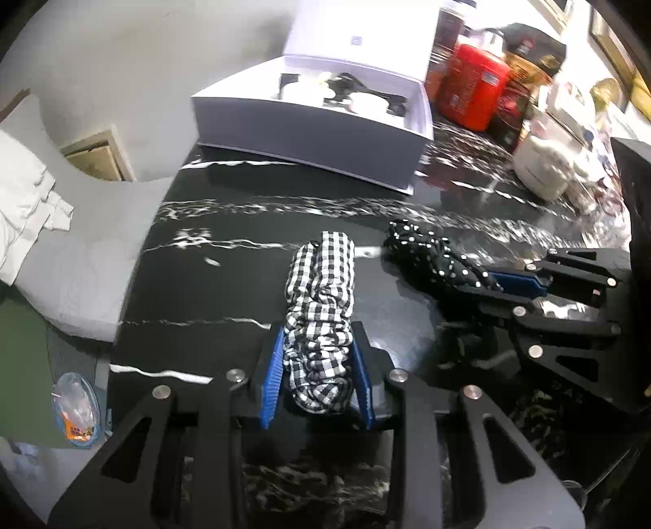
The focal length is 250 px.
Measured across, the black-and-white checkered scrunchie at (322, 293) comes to 3.1 cm.
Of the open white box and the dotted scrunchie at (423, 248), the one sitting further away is the open white box.
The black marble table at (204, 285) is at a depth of 14.5 cm.
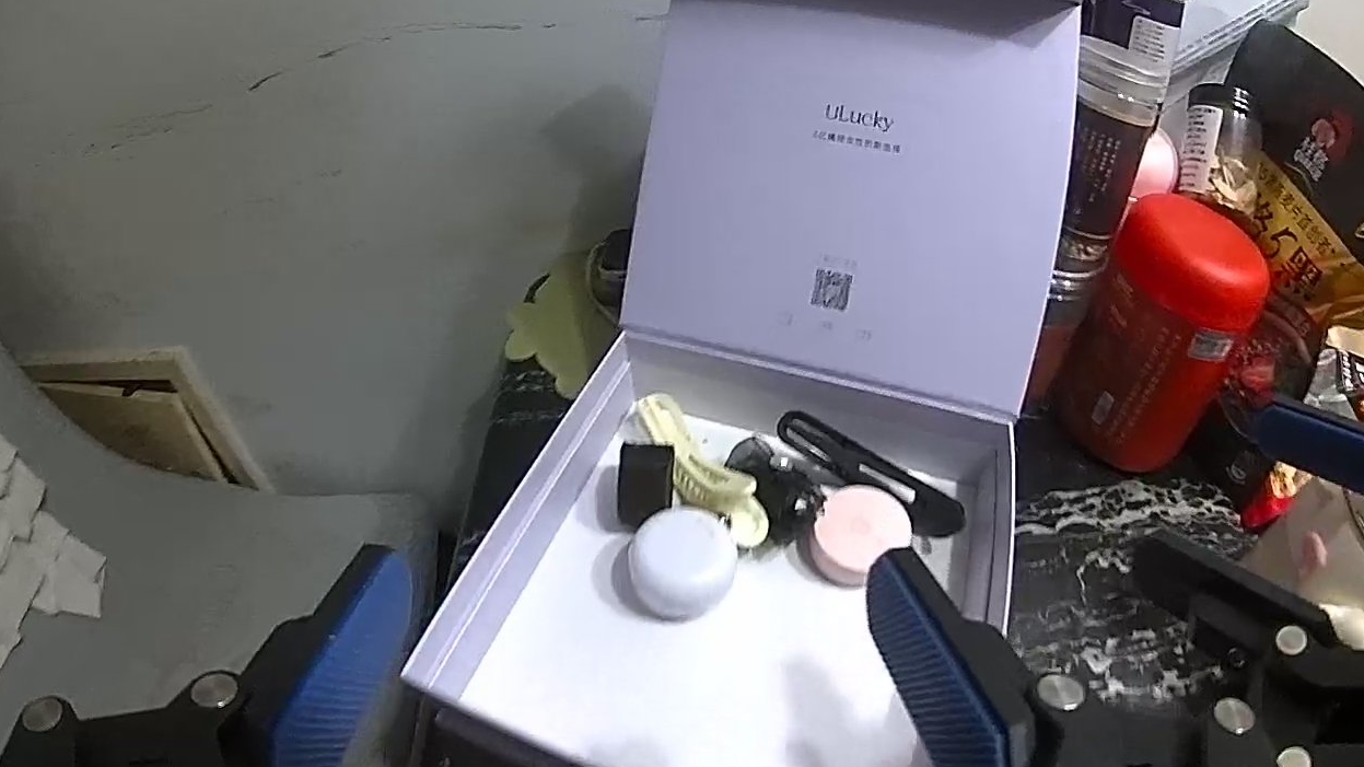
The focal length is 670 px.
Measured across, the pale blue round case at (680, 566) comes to 5.2 cm.
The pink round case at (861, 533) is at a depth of 31.2 cm.
